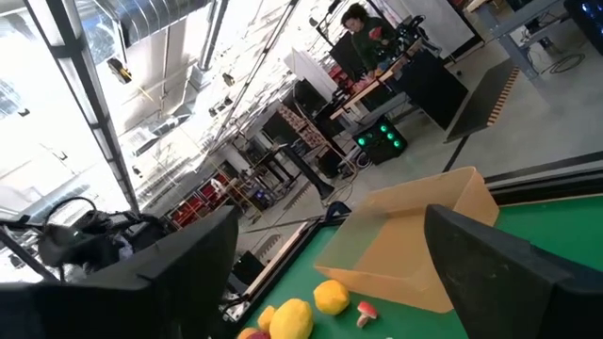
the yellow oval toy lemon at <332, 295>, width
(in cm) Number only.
5
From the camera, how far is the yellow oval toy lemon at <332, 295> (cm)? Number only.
48
